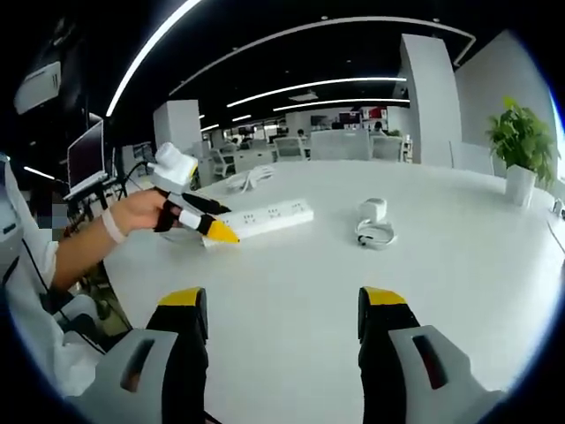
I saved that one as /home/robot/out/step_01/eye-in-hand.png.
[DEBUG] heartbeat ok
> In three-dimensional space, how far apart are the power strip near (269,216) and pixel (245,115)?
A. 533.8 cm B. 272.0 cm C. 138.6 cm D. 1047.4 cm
A. 533.8 cm
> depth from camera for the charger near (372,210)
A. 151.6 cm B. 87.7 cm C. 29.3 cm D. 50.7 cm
C. 29.3 cm
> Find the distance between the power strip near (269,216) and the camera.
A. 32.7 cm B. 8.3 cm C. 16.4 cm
A. 32.7 cm
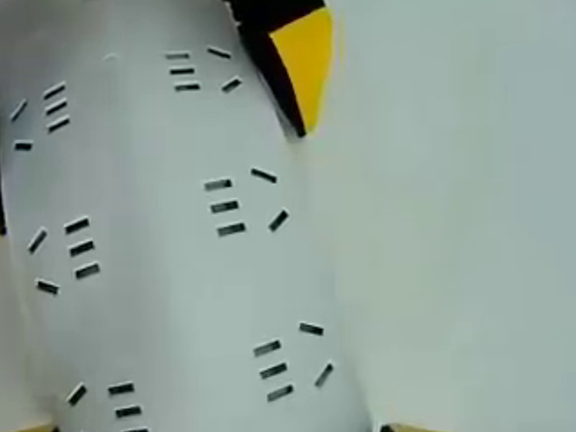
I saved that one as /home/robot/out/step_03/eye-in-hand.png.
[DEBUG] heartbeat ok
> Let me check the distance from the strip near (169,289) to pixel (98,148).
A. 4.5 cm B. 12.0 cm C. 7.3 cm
A. 4.5 cm
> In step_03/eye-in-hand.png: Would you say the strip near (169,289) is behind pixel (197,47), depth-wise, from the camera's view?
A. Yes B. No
B. No
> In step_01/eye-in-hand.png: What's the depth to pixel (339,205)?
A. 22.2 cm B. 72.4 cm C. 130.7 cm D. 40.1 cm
D. 40.1 cm
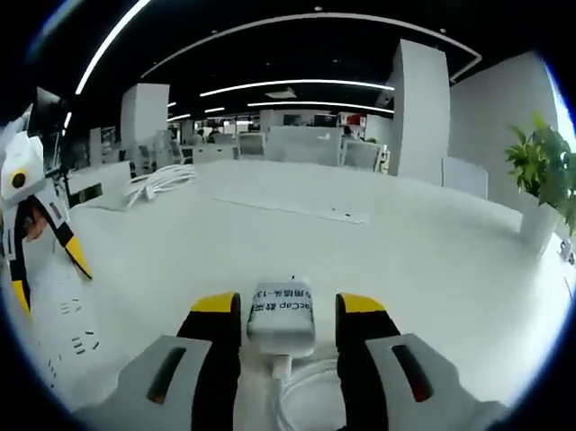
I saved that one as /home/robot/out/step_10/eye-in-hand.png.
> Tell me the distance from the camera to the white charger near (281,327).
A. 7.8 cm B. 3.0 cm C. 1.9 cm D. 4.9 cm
A. 7.8 cm
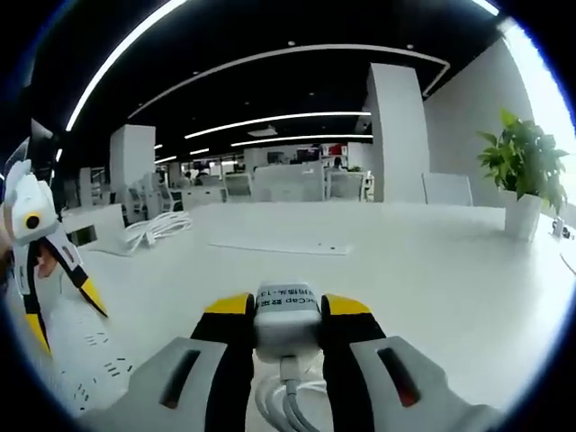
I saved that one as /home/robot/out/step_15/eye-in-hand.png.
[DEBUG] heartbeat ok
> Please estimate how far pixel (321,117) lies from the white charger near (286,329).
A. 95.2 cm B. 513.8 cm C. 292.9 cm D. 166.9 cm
B. 513.8 cm
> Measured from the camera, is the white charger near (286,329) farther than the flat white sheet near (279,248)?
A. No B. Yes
A. No
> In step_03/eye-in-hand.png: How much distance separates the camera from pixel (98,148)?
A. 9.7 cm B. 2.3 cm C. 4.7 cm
A. 9.7 cm
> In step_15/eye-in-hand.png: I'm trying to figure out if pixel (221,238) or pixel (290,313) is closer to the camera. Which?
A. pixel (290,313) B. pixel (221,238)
A. pixel (290,313)
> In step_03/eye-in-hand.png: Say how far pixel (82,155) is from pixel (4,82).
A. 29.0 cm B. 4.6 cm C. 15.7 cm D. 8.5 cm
B. 4.6 cm
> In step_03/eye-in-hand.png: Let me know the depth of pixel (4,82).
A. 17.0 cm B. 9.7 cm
B. 9.7 cm
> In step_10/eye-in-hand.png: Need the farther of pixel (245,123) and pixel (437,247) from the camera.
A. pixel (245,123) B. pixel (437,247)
A. pixel (245,123)
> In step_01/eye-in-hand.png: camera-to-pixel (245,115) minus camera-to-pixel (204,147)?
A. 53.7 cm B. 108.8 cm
B. 108.8 cm
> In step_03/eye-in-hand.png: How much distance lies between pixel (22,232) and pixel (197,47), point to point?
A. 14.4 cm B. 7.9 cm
B. 7.9 cm
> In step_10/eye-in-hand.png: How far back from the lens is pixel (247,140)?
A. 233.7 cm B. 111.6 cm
A. 233.7 cm
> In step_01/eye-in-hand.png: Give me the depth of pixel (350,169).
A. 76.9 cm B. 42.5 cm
A. 76.9 cm
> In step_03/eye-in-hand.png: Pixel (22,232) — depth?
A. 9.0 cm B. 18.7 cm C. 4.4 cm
A. 9.0 cm
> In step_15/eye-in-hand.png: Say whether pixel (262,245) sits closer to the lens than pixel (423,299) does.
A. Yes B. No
B. No
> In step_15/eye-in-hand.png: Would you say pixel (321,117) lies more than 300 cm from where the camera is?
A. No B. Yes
B. Yes
